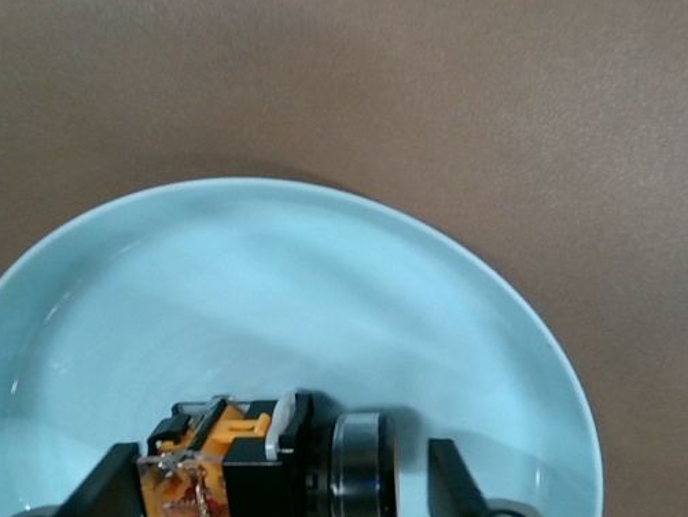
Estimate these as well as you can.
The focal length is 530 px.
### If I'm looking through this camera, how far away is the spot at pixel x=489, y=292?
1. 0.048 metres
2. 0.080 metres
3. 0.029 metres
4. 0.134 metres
4. 0.134 metres

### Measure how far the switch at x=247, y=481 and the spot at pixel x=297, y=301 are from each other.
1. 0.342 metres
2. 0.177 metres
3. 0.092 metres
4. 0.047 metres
4. 0.047 metres

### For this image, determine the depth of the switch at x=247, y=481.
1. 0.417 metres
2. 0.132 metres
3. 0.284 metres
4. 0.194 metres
2. 0.132 metres

